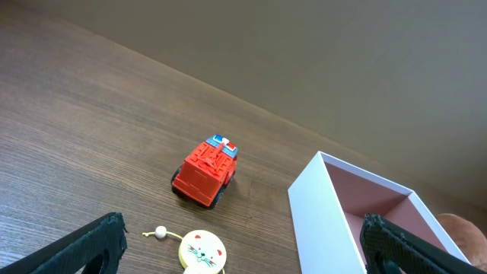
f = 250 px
- Please say if the red toy truck @ (203, 176) is on the left or right of the tool.
[1] left
[2] right
- [1] left
- Please say if the small round yellow toy @ (202, 247) is on the left or right of the tool.
[1] left
[2] right
- [1] left
- Up or down, going by the wrist camera, to point the end effector at the small round yellow toy @ (202, 247)?
[1] up
[2] down
- [2] down
- Going 20 cm along the direction the fingers point: short of the small round yellow toy @ (202, 247) still?
[1] No
[2] Yes
- [1] No
- Would the hand remain short of the red toy truck @ (203, 176) following a 6 cm forward move along its axis?
[1] Yes
[2] No
- [1] Yes
